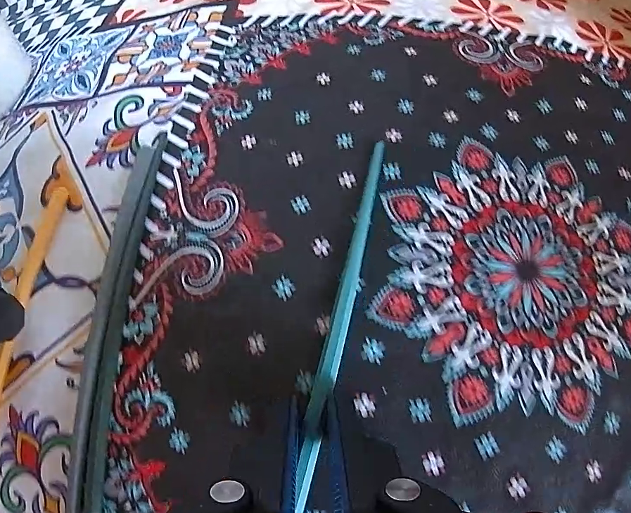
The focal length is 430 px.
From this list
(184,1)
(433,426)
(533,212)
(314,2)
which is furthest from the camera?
(184,1)

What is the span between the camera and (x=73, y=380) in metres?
0.14

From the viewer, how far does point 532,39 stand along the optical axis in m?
0.18

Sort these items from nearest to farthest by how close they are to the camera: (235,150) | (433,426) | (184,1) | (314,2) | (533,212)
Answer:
1. (433,426)
2. (533,212)
3. (235,150)
4. (314,2)
5. (184,1)

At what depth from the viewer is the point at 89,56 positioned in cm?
22.2

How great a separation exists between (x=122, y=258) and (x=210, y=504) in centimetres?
10.9

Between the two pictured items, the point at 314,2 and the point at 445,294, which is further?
the point at 314,2

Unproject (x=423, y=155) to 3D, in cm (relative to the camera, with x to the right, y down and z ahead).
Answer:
(4.1, -3.9, 15.8)

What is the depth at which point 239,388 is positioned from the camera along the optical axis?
129 millimetres

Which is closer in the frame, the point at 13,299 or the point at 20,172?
the point at 13,299

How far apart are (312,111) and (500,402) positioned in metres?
0.13

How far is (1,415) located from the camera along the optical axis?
5.23 inches

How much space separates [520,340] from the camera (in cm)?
12.5

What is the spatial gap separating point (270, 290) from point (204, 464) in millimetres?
60

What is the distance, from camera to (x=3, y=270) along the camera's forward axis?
161mm

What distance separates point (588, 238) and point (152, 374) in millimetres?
161

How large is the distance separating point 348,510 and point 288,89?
0.17 meters

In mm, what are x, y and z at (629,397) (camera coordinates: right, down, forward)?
(105, 44, 111)

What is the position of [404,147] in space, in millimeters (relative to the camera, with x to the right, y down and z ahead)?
(34, -42, 160)

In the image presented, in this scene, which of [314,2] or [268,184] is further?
[314,2]

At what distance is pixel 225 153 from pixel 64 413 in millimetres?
118

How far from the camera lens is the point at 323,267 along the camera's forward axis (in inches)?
5.64

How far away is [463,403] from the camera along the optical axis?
4.70 inches
